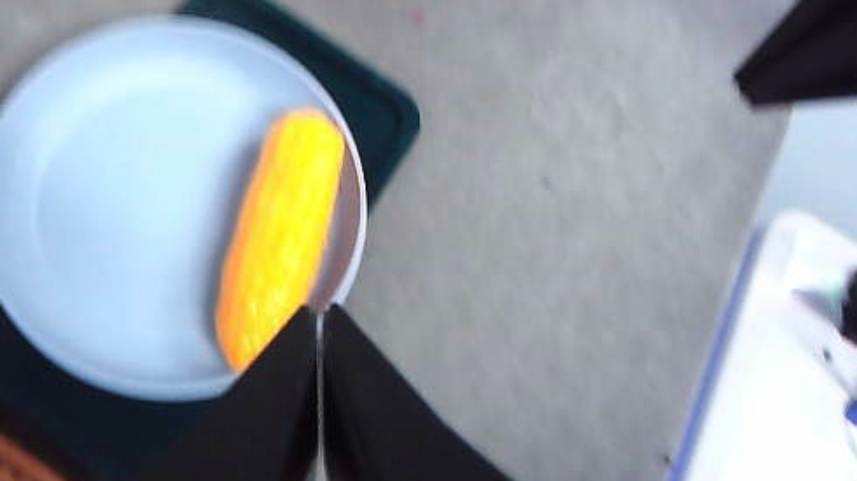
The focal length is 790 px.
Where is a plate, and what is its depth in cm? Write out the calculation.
Position in the image: (119, 153)
Endpoints: (10, 318), (318, 84)
Span in pixels = √((318 − 10)² + (318 − 84)²) = 387 px
Physical span ≈ 20.5 cm
Depth = focal length × physical span / span in pixels = 790 × 20.5 / 387 = 41.8 cm
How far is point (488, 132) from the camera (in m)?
0.51
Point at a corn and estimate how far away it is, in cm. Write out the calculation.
Position in the image: (270, 264)
Endpoints: (234, 227), (320, 253)
Span in pixels = √((320 − 234)² + (253 − 227)²) = 90 px
Physical span ≈ 4.8 cm
Depth = focal length × physical span / span in pixels = 790 × 4.8 / 90 = 42.1 cm
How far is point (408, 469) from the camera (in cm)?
7.7
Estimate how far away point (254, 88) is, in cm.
48.0
